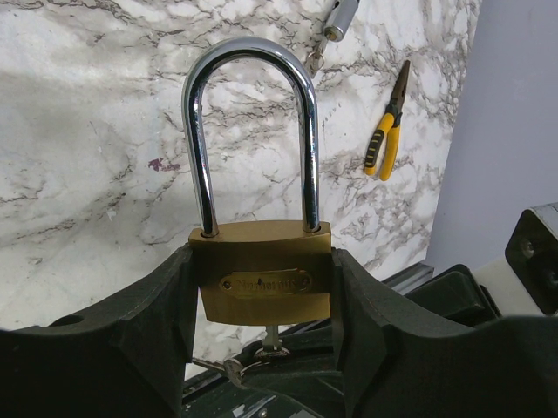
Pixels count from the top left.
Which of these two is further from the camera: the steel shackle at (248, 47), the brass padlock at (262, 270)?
Of the steel shackle at (248, 47) and the brass padlock at (262, 270), the camera is farther from the brass padlock.
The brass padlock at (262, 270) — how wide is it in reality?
The brass padlock at (262, 270) is roughly 47 millimetres across.
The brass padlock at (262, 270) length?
Tip to tip, the brass padlock at (262, 270) measures about 113 millimetres.
